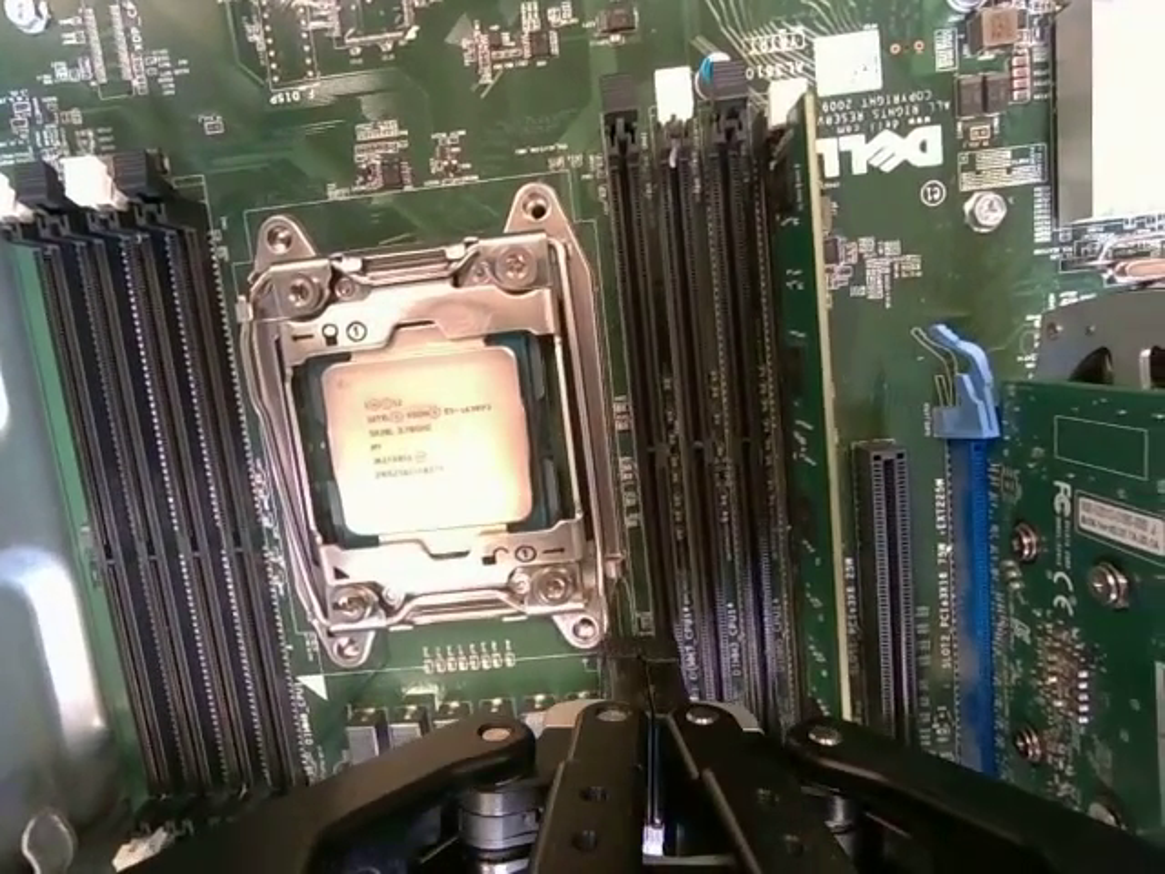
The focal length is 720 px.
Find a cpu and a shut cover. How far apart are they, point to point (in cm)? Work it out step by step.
Cpu: at (425, 441), depth ≈ 15.2 cm
Shut cover: at (528, 556), depth ≈ 15.8 cm
Gap across the image ≈ 3.3 cm
Depth gap = 15.8 - 15.2 = 0.6 cm
Distance = √(gap across the image² + depth gap²) = √(3.3² + 0.6²) = 3.4 cm
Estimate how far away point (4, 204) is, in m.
0.14
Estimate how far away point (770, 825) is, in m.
0.08
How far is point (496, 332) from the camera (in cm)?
14.9
